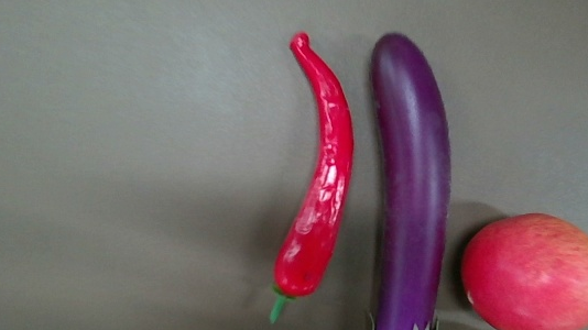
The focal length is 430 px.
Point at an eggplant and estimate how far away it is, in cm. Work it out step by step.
Pixel: (412, 125)
Edges: (383, 224), (446, 223)
Size in pixels = sqrt((446 - 383)**2 + (224 - 223)**2) = 63 px
Physical size ~ 3.8 cm
Depth = focal length * physical size / size in pixels = 430 * 3.8 / 63 = 25.9 cm
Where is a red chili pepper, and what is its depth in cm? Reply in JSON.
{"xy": [309, 244], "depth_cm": 26.3}
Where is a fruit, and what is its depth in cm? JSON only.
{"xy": [534, 270], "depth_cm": 23.2}
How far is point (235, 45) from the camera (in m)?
0.264
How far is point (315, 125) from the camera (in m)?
0.277
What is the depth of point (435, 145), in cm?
24.6
